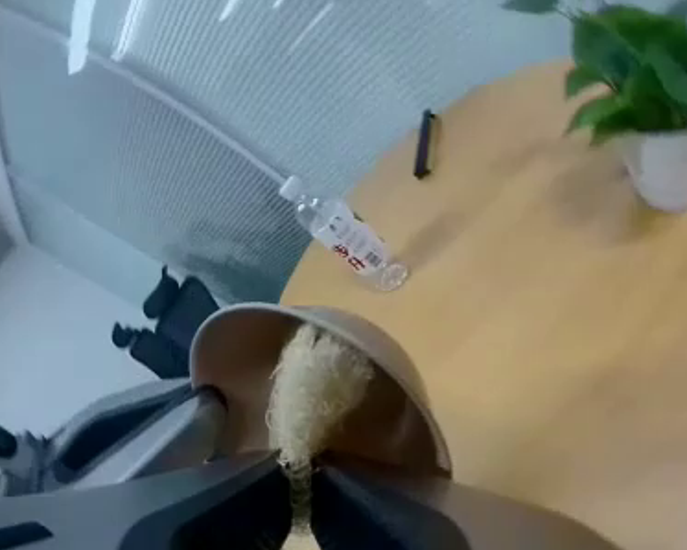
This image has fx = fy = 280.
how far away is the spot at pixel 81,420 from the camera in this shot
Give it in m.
0.10 m
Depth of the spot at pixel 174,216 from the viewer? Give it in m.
1.26 m
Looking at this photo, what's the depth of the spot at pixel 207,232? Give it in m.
1.32 m
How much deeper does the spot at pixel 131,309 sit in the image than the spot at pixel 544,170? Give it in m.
1.99 m
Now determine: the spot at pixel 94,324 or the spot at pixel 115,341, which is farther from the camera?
The spot at pixel 94,324
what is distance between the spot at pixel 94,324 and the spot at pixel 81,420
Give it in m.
3.02 m
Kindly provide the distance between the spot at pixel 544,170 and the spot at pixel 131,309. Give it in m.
3.17 m
